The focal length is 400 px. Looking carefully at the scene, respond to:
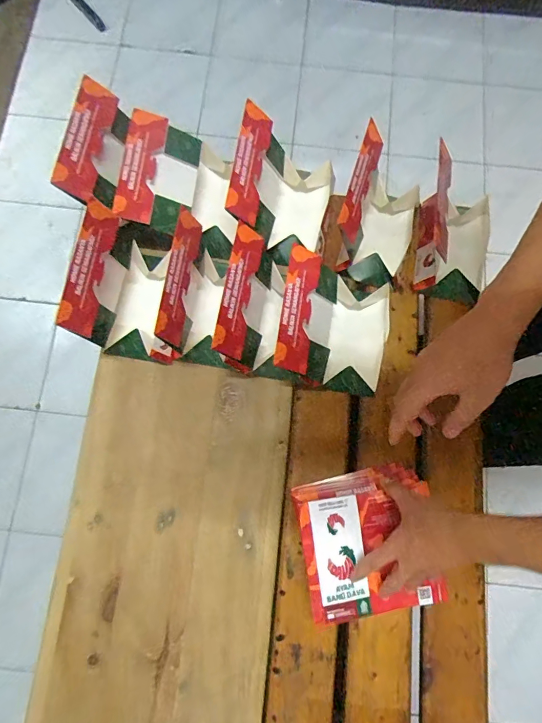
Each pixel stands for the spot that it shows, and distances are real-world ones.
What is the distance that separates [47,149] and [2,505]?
104.8cm

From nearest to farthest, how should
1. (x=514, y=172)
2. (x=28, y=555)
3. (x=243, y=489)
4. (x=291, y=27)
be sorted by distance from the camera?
(x=243, y=489) < (x=28, y=555) < (x=514, y=172) < (x=291, y=27)

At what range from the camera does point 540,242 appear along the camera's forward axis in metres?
0.333

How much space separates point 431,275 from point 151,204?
1.477 ft

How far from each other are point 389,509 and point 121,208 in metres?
0.559

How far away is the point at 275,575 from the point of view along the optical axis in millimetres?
573

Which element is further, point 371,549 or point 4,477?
point 4,477

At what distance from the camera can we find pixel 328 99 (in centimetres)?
138.5

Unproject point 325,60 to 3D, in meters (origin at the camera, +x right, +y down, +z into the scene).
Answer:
(0.195, -1.075, 1.437)

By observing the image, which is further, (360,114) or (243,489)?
(360,114)

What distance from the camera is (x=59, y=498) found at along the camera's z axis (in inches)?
42.51

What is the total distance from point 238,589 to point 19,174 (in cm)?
127.1

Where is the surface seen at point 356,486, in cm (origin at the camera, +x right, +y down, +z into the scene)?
(12.2, 17.9, 57.4)

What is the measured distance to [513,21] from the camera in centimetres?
143.9

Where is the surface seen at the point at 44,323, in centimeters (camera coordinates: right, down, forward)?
(-64.2, -10.8, 114.1)

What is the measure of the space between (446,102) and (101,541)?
65.31 inches

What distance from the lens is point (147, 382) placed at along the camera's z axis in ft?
2.041

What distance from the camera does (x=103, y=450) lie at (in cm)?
59.9

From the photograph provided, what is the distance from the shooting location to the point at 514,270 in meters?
0.342

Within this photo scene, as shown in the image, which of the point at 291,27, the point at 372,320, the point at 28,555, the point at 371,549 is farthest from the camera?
the point at 291,27

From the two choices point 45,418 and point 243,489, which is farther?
point 45,418

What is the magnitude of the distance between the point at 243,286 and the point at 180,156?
0.897 feet

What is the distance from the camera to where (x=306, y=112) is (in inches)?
53.50
